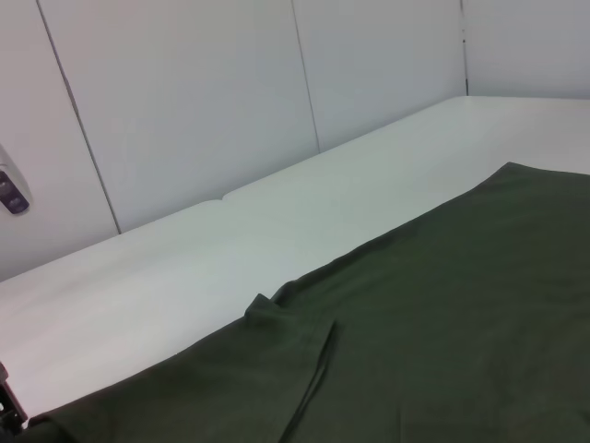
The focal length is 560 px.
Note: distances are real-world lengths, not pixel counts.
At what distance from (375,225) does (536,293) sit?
233mm

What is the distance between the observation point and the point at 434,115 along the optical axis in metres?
1.076

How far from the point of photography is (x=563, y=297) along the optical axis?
463 mm

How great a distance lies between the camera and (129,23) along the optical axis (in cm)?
77.6

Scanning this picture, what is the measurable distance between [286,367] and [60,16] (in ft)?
1.838

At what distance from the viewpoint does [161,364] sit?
47.9 cm

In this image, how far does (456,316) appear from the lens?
1.535 ft

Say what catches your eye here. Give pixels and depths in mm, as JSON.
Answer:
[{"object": "shirt", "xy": [442, 351], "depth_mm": 429}]

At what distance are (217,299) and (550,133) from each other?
0.581 metres

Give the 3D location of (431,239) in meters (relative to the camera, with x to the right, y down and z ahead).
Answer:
(0.143, 0.017, 0.607)

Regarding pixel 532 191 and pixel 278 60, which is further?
pixel 278 60

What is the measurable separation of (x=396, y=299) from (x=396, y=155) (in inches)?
17.39

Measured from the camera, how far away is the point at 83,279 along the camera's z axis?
0.704m

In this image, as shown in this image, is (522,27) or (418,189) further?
(522,27)

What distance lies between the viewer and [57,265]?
2.510ft

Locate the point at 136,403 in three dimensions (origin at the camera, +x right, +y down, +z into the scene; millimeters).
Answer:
(-128, 141, 439)

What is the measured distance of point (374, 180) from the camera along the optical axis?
0.821 metres

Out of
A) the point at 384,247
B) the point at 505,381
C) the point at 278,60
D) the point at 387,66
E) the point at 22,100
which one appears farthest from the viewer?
the point at 387,66
